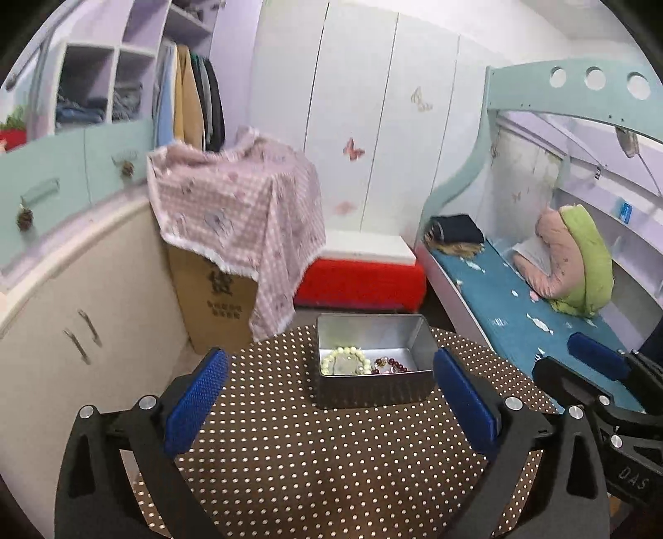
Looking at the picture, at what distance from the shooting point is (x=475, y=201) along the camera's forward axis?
149.6cm

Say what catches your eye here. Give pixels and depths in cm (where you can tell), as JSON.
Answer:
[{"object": "pale green bead bracelet", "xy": [346, 361]}, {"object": "open metal tin", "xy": [373, 390], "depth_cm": 25.6}, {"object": "round table", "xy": [332, 456], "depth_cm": 22.1}, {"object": "dark red bead strand", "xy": [394, 366]}]

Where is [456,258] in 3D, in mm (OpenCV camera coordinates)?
(703, -112, 1348)

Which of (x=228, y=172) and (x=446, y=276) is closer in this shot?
(x=228, y=172)

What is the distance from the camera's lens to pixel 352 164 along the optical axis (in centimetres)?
138.9

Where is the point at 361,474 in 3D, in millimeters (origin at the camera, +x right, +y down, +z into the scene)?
(29, 201, 205)

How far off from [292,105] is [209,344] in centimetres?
132.0

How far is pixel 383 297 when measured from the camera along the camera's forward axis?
1.446 meters

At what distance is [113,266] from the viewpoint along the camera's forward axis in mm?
538

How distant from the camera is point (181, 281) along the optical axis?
90.2 centimetres

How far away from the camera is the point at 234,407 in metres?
0.256

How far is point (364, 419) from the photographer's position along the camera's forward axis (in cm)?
26.4

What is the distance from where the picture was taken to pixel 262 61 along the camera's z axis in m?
1.008

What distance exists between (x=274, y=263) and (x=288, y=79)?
3.615 ft

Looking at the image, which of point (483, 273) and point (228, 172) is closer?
point (228, 172)

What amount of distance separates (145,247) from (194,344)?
1.902 feet

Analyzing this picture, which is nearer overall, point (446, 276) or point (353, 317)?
point (353, 317)

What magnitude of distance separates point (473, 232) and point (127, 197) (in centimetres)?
170.0
